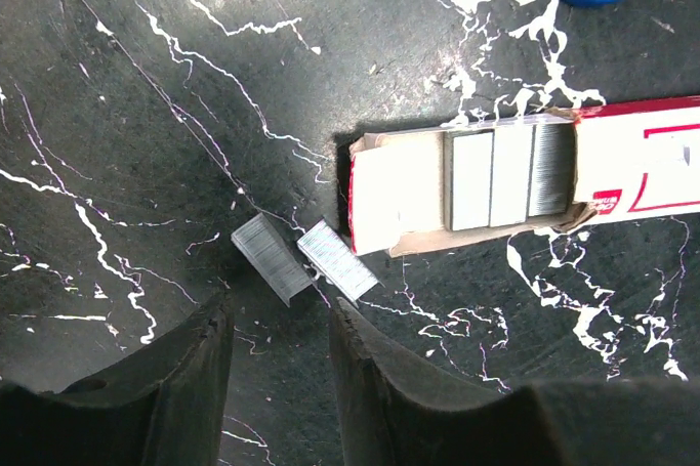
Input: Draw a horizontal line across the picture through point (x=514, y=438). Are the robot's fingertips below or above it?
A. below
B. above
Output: B. above
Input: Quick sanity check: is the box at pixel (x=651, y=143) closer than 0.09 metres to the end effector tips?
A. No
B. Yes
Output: A. No
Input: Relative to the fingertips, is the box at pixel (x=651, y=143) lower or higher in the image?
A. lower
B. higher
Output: B. higher
